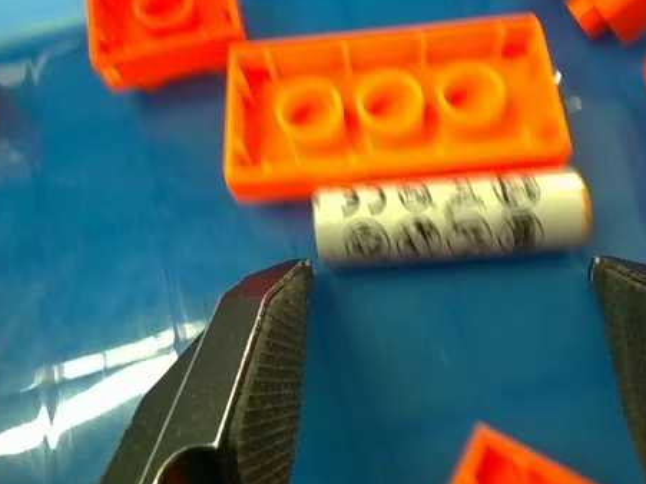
Estimate the distance that separates the point at (68, 478) and the point at (26, 241).
1) 5.1 cm
2) 8.2 cm
Answer:
1)
Depth reading at the point at (323, 141)?
1) 11.0 cm
2) 5.1 cm
3) 7.5 cm
4) 3.5 cm
Answer:
1)
Say the depth of the point at (26, 241).
1) 12.5 cm
2) 7.5 cm
Answer:
1)
the depth at the point at (532, 261)?
1) 6.3 cm
2) 30.3 cm
3) 17.9 cm
4) 10.6 cm
Answer:
4)
How long would a straight line from the point at (323, 141) to the point at (532, 261) be?
1) 2.9 cm
2) 1.8 cm
3) 4.7 cm
4) 7.5 cm
Answer:
3)
What's the depth to the point at (192, 330)?
1) 3.0 cm
2) 21.5 cm
3) 11.2 cm
4) 5.8 cm
Answer:
3)
distance camera the point at (68, 478)
1) 10.4 cm
2) 20.0 cm
Answer:
1)
Estimate the camera's range to the point at (381, 185).
1) 17.8 cm
2) 6.4 cm
3) 10.7 cm
4) 3.8 cm
Answer:
3)
